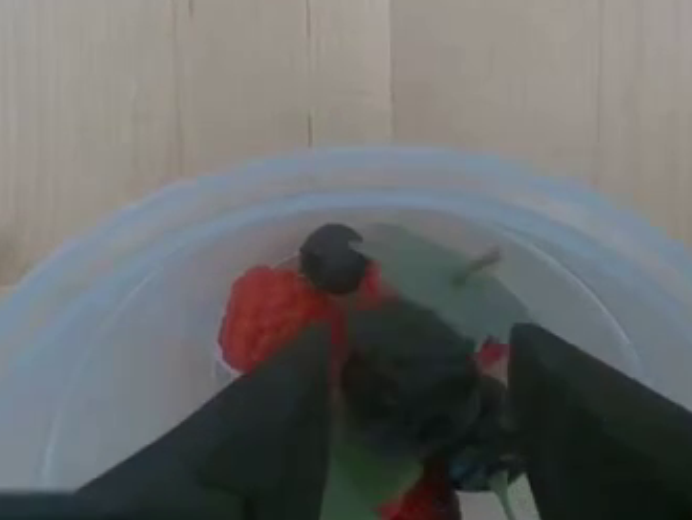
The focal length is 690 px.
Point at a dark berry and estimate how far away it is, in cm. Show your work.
Position in the image: (334, 265)
Endpoints: (300, 260), (368, 260)
Apparent span = 368 − 300 = 68 px
Real span ≈ 1.3 cm
Depth = focal length × real span ÷ apparent span = 690 × 1.3 ÷ 68 = 13.2 cm
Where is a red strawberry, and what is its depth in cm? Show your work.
Position in the image: (273, 305)
Endpoints: (219, 338), (308, 283)
Apparent span = √((308 − 219)² + (338 − 283)²) = 105 px
Real span ≈ 2.1 cm
Depth = focal length × real span ÷ apparent span = 690 × 2.1 ÷ 105 = 13.8 cm
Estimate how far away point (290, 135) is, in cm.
14.9
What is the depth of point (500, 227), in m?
0.154
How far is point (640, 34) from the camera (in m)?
0.149
